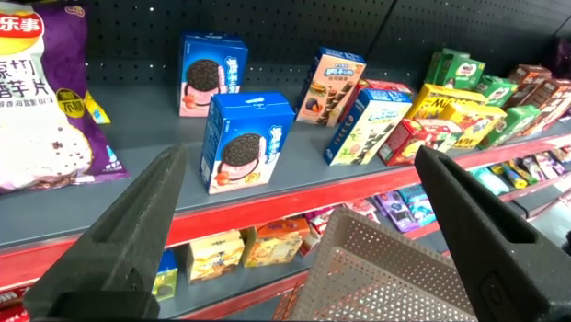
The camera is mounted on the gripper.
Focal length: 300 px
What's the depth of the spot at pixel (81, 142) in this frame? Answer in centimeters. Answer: Looking through the camera, the spot at pixel (81, 142) is about 34.3 centimeters away.
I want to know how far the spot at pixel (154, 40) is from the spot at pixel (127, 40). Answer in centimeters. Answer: Measured in 3D, the distance from the spot at pixel (154, 40) to the spot at pixel (127, 40) is 4.4 centimeters.
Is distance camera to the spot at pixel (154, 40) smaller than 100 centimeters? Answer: Yes
